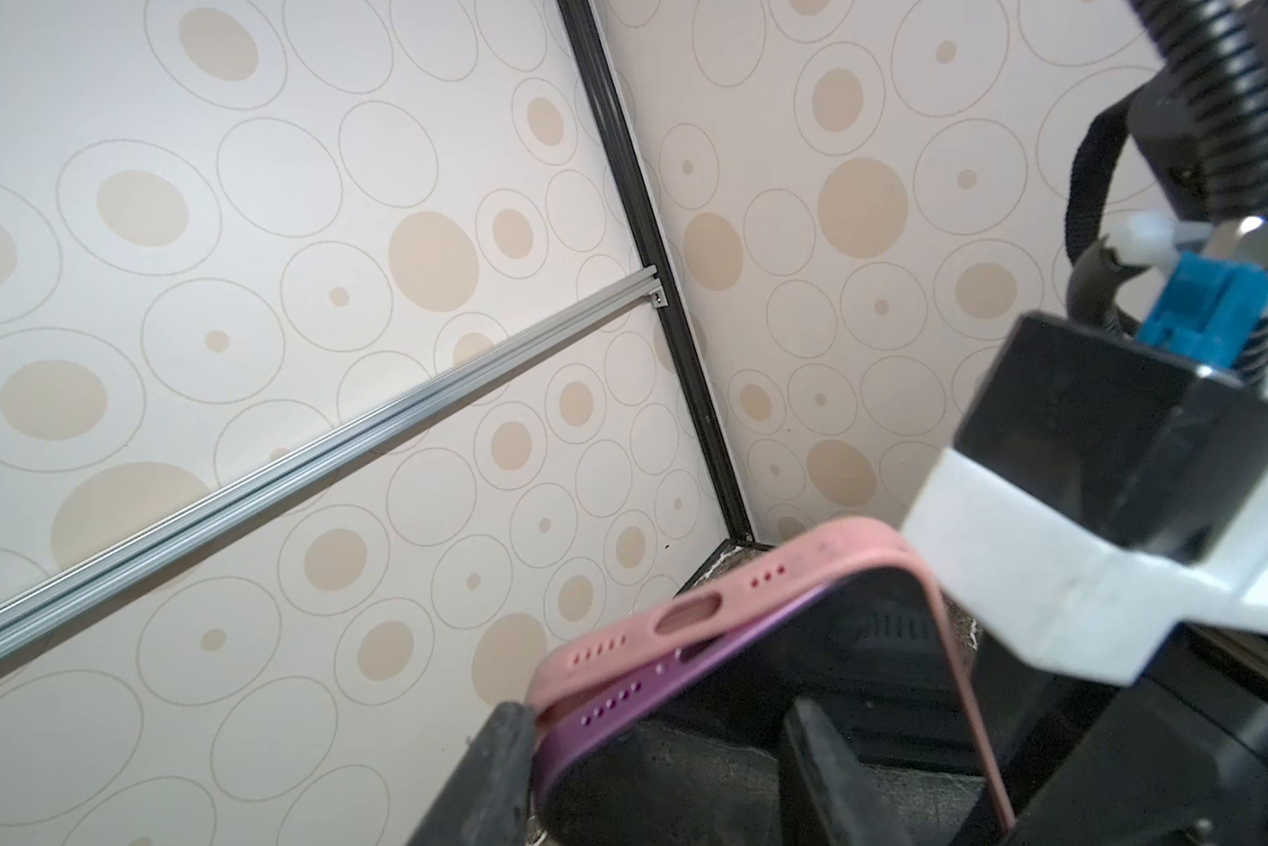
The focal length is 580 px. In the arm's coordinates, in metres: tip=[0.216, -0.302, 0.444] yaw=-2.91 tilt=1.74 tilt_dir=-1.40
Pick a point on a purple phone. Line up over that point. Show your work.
Purple phone: pixel (647, 687)
Spot straight below the gripper: (649, 736)
Offset right in the picture ≈ 0.003 m
Offset up in the picture ≈ -0.004 m
Picture right, in the arm's axes = (cos(yaw), sin(yaw)) = (cos(-2.91), sin(-2.91)) = (-0.973, -0.230)
Picture up, in the arm's axes = (-sin(yaw), cos(yaw)) = (0.230, -0.973)
Move = offset right × picture right + offset up × picture up = 0.003 × (-0.973, -0.230) + (-0.004) × (0.230, -0.973) = (-0.004, 0.003) m
New position = tip + move = (0.216, -0.302) + (-0.004, 0.003) = (0.212, -0.299) m
Distance to move = √((-0.004)² + 0.003²) = 0.005 m
Already lined up (within 0.02 m)? 0.005 < 0.02, so yes
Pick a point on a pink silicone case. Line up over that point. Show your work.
Pink silicone case: pixel (841, 547)
Spot straight below the gripper: (649, 736)
Offset right in the picture ≈ 0.038 m
Offset up in the picture ≈ 0.003 m
Picture right, in the arm's axes = (cos(yaw), sin(yaw)) = (cos(-2.91), sin(-2.91)) = (-0.973, -0.230)
Picture up, in the arm's axes = (-sin(yaw), cos(yaw)) = (0.230, -0.973)
Move = offset right × picture right + offset up × picture up = 0.038 × (-0.973, -0.230) + 0.003 × (0.230, -0.973) = (-0.036, -0.012) m
New position = tip + move = (0.216, -0.302) + (-0.036, -0.012) = (0.180, -0.314) m
Distance to move = √((-0.036)² + (-0.012)²) = 0.038 m
Already lined up (within 0.02 m)? 0.038 ≥ 0.02, so no
